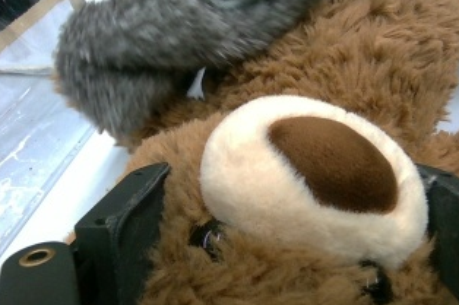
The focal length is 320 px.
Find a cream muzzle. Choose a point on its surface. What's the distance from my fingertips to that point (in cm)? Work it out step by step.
Where the fingertips would meet: pixel (285, 181), depth ≈ 11.4 cm
Cream muzzle: pixel (310, 175), depth ≈ 7.4 cm
Forward = object depth - fingertip depth = 7.4 - 11.4 = -4.0 cm
Right of the fingertips ≈ 0.2 cm
Down from the fingertips ≈ -0.4 cm
Total distance = √(forward² + right² + down²) = √((-4.0)² + 0.2² + (-0.4)²) = 4.0 cm
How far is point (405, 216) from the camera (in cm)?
7.3
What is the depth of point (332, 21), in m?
0.150
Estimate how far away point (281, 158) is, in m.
0.076
